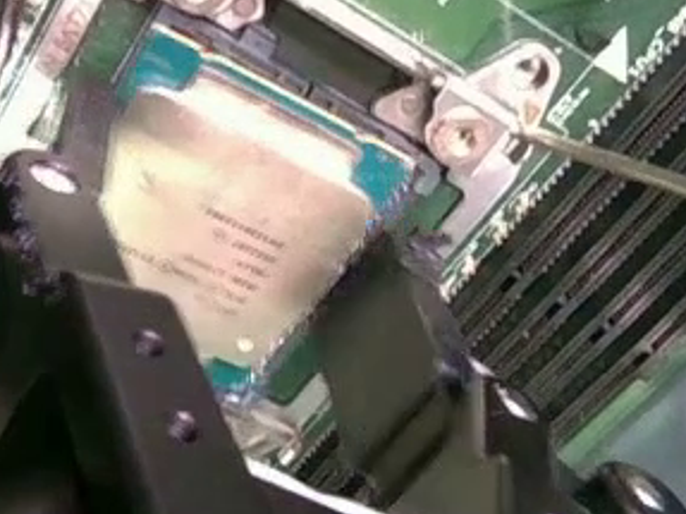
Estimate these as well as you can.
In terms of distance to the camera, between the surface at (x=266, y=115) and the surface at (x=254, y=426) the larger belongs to the surface at (x=254, y=426).
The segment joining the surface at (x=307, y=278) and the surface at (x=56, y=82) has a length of 5.1 centimeters.
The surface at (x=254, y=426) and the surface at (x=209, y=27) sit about 7.6 centimeters from each other.
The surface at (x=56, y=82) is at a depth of 13.8 centimeters.
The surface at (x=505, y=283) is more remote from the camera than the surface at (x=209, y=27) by 3.3 centimeters.
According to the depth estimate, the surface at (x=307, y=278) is 15.5 centimeters from the camera.
